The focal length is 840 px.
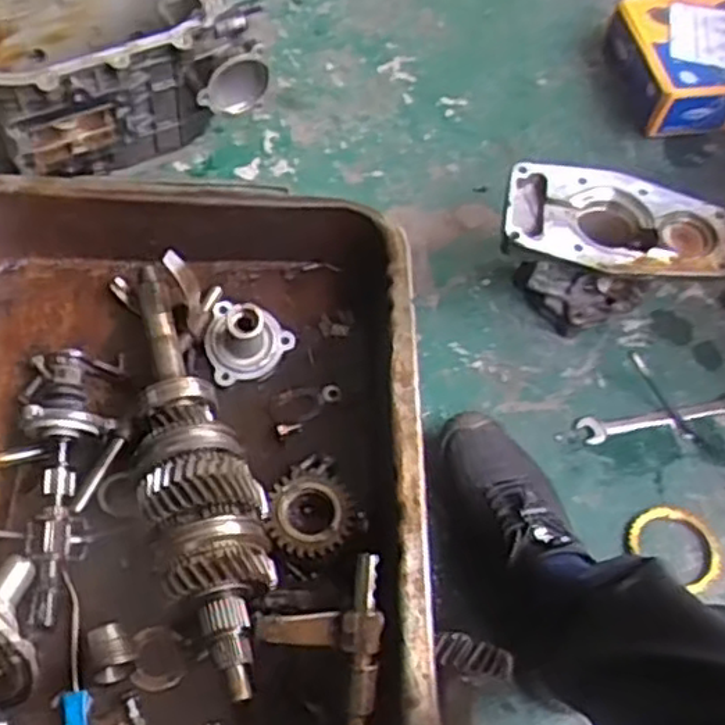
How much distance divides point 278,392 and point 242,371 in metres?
0.041

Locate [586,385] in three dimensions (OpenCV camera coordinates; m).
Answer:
(0.214, 0.023, 0.828)

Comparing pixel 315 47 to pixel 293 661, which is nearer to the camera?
pixel 293 661

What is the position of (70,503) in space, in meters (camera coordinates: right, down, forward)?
(-0.246, 0.119, 0.688)

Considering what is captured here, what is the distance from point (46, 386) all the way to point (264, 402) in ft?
0.672

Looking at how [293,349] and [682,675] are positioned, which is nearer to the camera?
[682,675]

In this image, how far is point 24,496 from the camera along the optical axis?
0.682 metres

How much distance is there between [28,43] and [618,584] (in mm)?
745

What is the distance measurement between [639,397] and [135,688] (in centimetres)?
52.0

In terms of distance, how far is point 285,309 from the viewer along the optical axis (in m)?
0.830

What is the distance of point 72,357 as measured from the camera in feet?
2.336

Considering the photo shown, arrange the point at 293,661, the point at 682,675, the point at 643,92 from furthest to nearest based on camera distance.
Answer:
the point at 643,92
the point at 293,661
the point at 682,675

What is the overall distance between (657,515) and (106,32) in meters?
0.715

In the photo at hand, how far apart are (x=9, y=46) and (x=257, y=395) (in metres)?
0.437

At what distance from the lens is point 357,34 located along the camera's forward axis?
102.7cm

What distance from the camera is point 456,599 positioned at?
2.319 ft

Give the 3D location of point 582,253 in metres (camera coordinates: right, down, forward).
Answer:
(0.191, -0.095, 0.757)

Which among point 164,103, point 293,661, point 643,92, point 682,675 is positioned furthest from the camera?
point 643,92

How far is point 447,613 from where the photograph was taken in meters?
0.709

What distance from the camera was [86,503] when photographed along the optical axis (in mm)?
691

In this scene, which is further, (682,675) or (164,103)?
(164,103)

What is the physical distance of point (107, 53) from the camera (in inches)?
29.80

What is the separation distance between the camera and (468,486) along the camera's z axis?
72.0 cm
